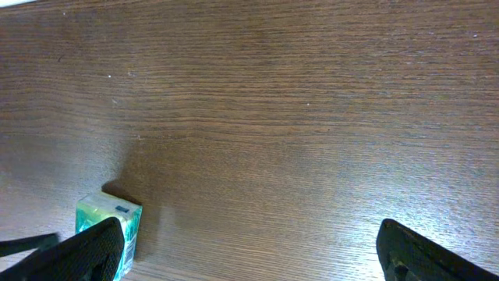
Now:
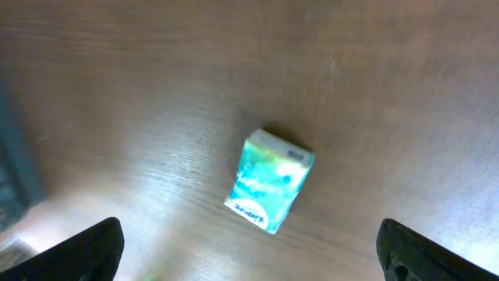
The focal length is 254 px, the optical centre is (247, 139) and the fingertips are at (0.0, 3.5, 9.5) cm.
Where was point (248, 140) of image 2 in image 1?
[79, 202]
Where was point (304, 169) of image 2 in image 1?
[128, 221]
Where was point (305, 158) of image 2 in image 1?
[131, 211]
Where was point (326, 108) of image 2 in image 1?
[142, 167]
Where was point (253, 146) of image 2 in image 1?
[82, 206]
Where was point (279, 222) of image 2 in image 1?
[125, 270]
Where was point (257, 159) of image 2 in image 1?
[86, 217]
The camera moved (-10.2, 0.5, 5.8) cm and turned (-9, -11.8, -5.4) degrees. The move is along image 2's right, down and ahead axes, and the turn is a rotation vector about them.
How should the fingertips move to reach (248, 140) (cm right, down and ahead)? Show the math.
Match in image 1: (79, 202)
Lens distortion: small
Corrected for the turn = (79, 202) rotated by (9, 11.8, 5.4) degrees = (146, 145)
Disparity in x = 146 - 248 = -102 px
Pixels from centre = 146 - 247 = -101 px
Depth = (focal length * move right - pixels from centre * move ahead) / disparity = (254 * (-10.2) - (-101) * 5.8) / (-102) = (-2590.8 - (-585.8)) / (-102) = -2005 / (-102) = 19.7 cm
Right of the camera = (x - centre x) * depth / focal length = (248 - 247) * 19.7 / 254 = 0.1 cm
Down from the camera = (y - centre y) * depth / focal length = (140 - 139) * 19.7 / 254 = 0.1 cm
From the fingertips = (right, down, depth) - fingertips = (0.1, 0.1, 19.7) - (0.0, 3.5, 9.5) = (0.1, -3.4, 10.2) cm
Is that point where the fingertips would close? no
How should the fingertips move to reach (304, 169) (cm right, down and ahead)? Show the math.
Match in image 1: (128, 221)
Lens distortion: small
Corrected for the turn = (128, 221) rotated by (9, 11.8, 5.4) degrees = (185, 167)
Disparity in x = 185 - 304 = -119 px
Pixels from centre = 185 - 247 = -62 px
Depth = (focal length * move right - pixels from centre * move ahead) / disparity = (254 * (-10.2) - (-62) * 5.8) / (-119) = (-2590.8 - (-359.6)) / (-119) = -2231.2 / (-119) = 18.7 cm
Right of the camera = (x - centre x) * depth / focal length = (304 - 247) * 18.7 / 254 = 4.2 cm
Down from the camera = (y - centre y) * depth / focal length = (169 - 139) * 18.7 / 254 = 2.2 cm
From the fingertips = (right, down, depth) - fingertips = (4.2, 2.2, 18.7) - (0.0, 3.5, 9.5) = (4.2, -1.3, 9.2) cm
Is that point where the fingertips would close? no
